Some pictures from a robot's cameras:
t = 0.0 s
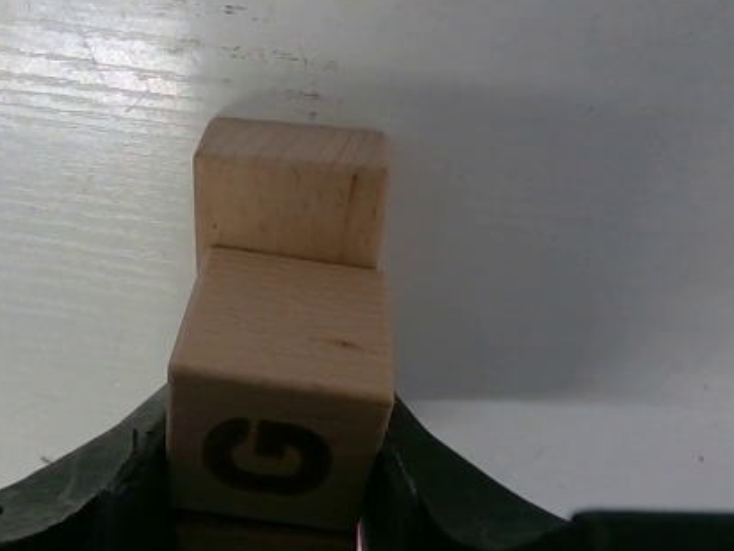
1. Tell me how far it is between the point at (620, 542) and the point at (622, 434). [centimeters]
Roughly 13.3 centimetres
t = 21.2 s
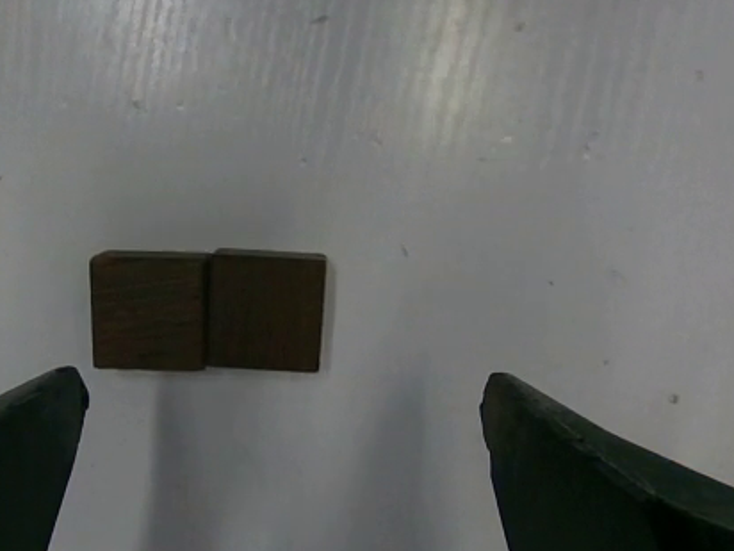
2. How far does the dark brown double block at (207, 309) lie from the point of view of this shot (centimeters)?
Roughly 17.7 centimetres
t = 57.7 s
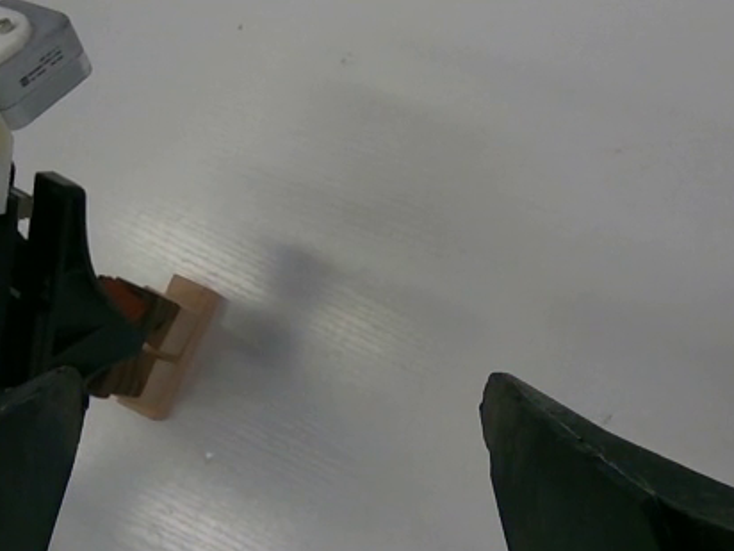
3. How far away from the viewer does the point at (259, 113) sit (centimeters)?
Roughly 47.3 centimetres
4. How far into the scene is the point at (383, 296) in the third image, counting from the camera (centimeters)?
Roughly 43.1 centimetres
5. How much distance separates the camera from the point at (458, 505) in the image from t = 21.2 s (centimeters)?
Roughly 20.4 centimetres
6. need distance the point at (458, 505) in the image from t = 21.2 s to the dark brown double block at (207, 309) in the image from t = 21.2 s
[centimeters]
Roughly 9.3 centimetres
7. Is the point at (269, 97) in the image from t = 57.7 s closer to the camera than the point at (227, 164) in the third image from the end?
No
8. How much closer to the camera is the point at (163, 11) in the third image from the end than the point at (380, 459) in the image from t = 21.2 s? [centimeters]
9.5 centimetres
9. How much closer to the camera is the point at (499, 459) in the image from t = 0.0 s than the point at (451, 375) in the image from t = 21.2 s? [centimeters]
3.6 centimetres
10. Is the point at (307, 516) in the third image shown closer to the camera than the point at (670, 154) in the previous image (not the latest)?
No
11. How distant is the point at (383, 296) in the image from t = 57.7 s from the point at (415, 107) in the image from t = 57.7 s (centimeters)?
Roughly 12.4 centimetres
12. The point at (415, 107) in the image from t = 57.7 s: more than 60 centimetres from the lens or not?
No
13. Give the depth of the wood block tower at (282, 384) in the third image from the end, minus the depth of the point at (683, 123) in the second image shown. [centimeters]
-10.0 centimetres
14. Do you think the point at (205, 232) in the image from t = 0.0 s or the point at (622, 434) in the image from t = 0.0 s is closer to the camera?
The point at (205, 232) in the image from t = 0.0 s
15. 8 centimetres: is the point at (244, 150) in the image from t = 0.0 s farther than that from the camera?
Yes
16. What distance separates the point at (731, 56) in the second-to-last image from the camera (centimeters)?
Roughly 18.9 centimetres
